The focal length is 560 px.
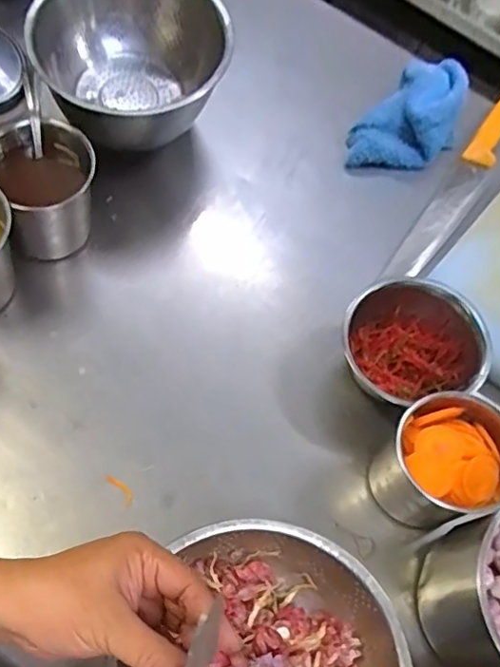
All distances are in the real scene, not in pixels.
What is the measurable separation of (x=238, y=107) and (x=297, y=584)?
2.216 ft

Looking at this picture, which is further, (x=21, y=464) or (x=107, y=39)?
(x=107, y=39)

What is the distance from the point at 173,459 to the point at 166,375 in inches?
4.35

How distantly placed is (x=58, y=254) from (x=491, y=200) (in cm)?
54.7

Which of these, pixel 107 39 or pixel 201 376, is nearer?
pixel 201 376

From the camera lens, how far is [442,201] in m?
0.86

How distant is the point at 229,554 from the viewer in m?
0.50

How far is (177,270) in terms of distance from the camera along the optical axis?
0.75 metres

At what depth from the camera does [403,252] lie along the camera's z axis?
0.81 m

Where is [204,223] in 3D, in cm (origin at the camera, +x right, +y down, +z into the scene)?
(-6.7, -12.3, 79.2)

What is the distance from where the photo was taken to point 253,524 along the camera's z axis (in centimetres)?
48.4

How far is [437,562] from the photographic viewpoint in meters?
0.57

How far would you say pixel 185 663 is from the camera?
0.861 feet

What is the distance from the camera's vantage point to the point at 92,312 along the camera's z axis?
0.69 meters

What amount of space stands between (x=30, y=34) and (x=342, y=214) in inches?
17.25

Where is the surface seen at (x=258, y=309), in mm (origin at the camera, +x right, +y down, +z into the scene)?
(3, -16, 737)

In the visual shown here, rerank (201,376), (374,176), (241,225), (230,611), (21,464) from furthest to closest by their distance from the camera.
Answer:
(374,176), (241,225), (201,376), (21,464), (230,611)

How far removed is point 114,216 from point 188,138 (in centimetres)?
14.1

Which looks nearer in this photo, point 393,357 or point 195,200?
point 393,357

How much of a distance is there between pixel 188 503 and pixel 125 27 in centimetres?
61.8

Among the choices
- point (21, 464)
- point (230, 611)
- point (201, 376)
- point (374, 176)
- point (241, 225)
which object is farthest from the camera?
point (374, 176)

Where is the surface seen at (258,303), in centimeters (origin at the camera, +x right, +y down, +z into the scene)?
(0.3, -2.3, 74.1)

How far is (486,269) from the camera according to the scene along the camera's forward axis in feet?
2.54
